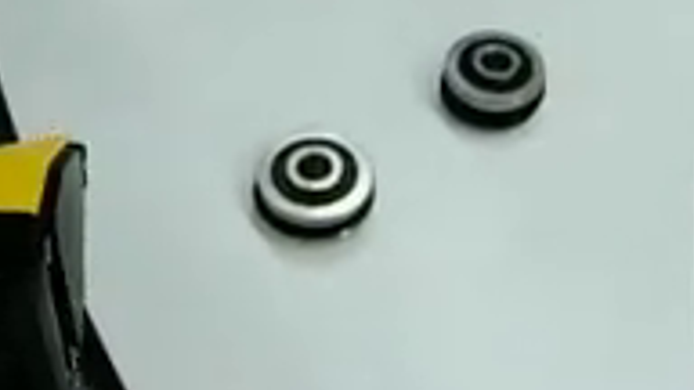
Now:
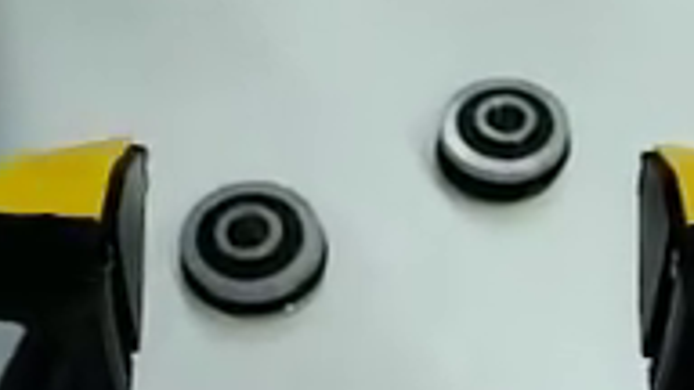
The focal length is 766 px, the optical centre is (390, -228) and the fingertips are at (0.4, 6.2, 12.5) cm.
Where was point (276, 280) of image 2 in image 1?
[337, 206]
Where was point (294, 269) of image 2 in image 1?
[353, 195]
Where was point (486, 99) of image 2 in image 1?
[479, 46]
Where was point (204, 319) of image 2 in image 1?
[273, 244]
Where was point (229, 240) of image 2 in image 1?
[298, 173]
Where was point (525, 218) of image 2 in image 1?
[516, 142]
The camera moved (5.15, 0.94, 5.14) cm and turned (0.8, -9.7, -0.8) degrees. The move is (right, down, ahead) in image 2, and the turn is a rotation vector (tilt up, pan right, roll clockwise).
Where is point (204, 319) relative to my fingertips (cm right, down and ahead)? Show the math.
Match in image 1: (273, 244)
Lens distortion: too large to triangulate
Estimated depth ≈ 17.6 cm
Right of the camera ≈ -5.4 cm
Down from the camera ≈ 15.9 cm
From the fingertips = (right, down, depth) - fingertips = (-5.4, 15.9, 17.6) - (0.4, 6.2, 12.5) = (-5.8, 9.7, 5.1) cm
Would closing now pinch that exact spot? no
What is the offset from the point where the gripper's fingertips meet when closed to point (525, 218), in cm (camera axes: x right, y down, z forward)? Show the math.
Match in image 1: (516, 142)
Lens distortion: significant, but it mostly cancels in the depth
With the camera's turn undone = (516, 142) rotated by (-0.8, 9.7, 0.8) degrees = (650, 175)
Disparity in x = 650 - 525 = 125 px
Pixels from centre = 650 - 390 = 260 px
Depth = (focal length * move right - pixels from centre * move ahead) / disparity = (766 * 5.15 - 260 * 5.14) / 125 = (3944.9 - 1336.4) / 125 = 2608.5 / 125 = 20.9 cm
Right of the camera ≈ 4.2 cm
Down from the camera ≈ 14.1 cm
From the fingertips = (right, down, depth) - fingertips = (4.2, 14.1, 20.9) - (0.4, 6.2, 12.5) = (3.8, 7.9, 8.4) cm
Would closing now pinch that exact spot? no
